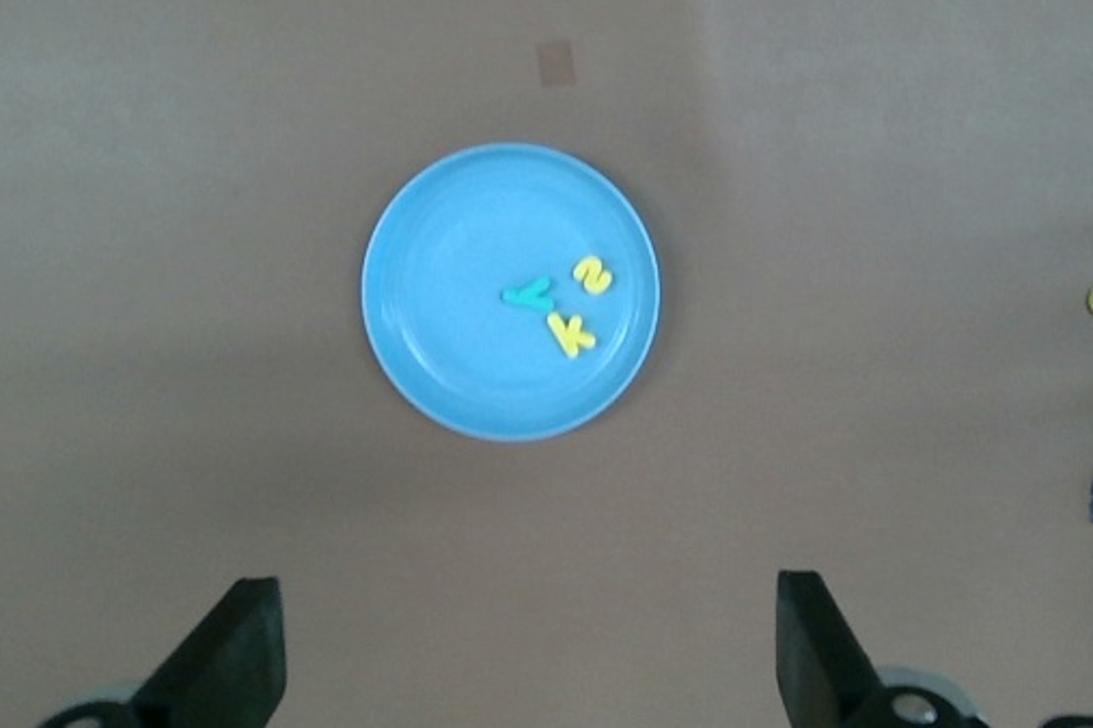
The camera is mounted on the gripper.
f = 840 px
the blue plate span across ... 20 centimeters.
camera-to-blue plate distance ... 58 centimeters.
